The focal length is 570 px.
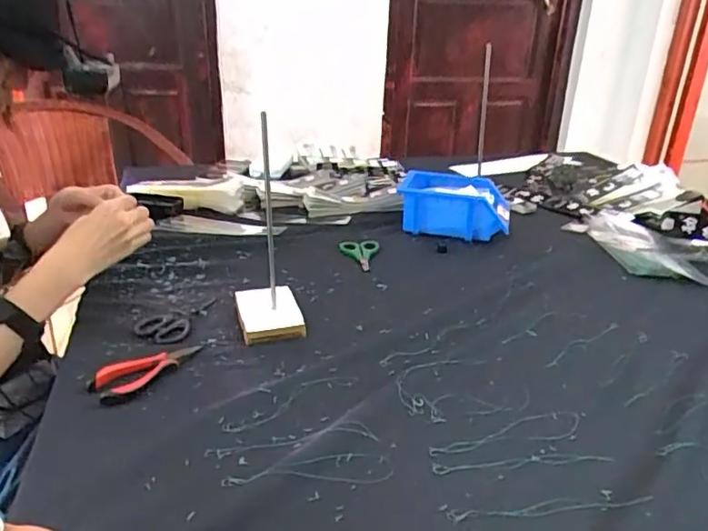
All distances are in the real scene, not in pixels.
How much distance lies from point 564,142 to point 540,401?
213.6 cm

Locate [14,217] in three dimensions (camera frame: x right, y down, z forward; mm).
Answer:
(-832, -117, 1402)

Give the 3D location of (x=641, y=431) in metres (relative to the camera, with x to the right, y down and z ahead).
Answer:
(0.265, 0.153, 0.528)

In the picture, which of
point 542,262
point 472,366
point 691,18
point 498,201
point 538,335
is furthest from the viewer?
point 691,18

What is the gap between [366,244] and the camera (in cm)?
89.4

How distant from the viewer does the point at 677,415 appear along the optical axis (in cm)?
54.6

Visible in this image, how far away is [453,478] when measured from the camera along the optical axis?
1.565ft

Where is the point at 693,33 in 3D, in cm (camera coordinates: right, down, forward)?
(129.1, -88.4, 217.8)

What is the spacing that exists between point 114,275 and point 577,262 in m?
0.670

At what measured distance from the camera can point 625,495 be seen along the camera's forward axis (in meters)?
0.455

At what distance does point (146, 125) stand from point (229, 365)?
146.2 centimetres

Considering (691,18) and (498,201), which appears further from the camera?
(691,18)

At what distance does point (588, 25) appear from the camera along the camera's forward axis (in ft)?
7.480

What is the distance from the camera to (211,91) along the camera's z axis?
244.8 centimetres

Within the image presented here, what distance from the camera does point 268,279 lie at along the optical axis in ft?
2.431

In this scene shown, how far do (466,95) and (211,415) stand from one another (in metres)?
1.971

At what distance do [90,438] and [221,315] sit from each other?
24.1 centimetres

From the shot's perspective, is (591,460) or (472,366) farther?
(472,366)

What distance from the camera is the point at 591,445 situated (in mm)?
511

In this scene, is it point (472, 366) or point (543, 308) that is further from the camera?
point (543, 308)

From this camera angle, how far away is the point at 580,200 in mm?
1076

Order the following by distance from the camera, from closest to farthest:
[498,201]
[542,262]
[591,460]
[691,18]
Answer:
1. [591,460]
2. [542,262]
3. [498,201]
4. [691,18]

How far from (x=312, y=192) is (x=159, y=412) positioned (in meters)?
0.585
